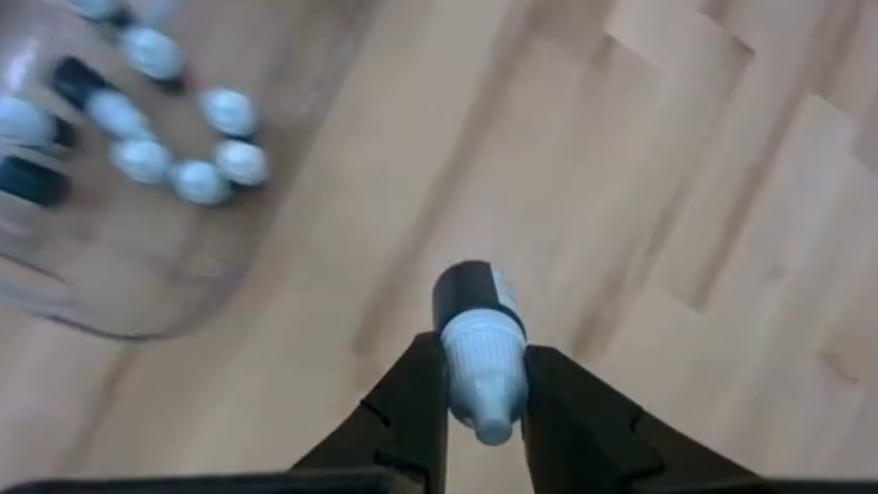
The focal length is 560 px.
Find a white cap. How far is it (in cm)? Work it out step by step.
Location: (239, 158)
Edge pixels: (216, 157), (269, 169)
Size in pixels = sqrt((269 - 216)**2 + (169 - 157)**2) = 54 px
True size ~ 2.2 cm
Distance from the camera = focal length * true size / size in pixels = 560 * 2.2 / 54 = 22.8 cm
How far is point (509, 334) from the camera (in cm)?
10.3
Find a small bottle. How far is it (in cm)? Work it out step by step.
Location: (16, 122)
Edge pixels: (15, 144), (32, 103)
Size in pixels = sqrt((32 - 15)**2 + (144 - 103)**2) = 44 px
True size ~ 1.8 cm
Distance from the camera = focal length * true size / size in pixels = 560 * 1.8 / 44 = 22.9 cm
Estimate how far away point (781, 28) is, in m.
0.332
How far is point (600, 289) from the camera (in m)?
0.312
